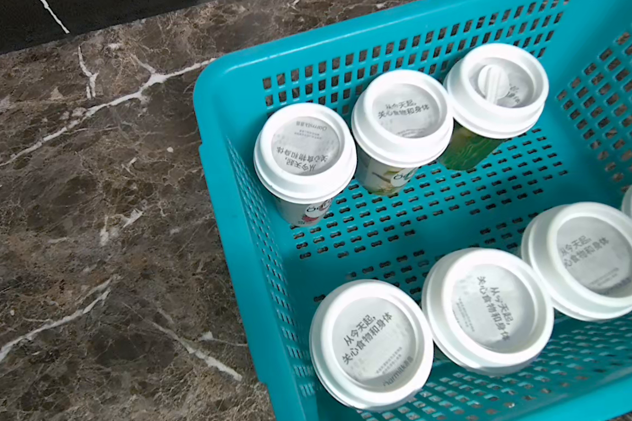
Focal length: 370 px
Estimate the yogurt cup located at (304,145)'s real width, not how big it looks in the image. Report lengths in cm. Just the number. 6.7
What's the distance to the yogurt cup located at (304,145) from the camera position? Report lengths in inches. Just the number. 10.4
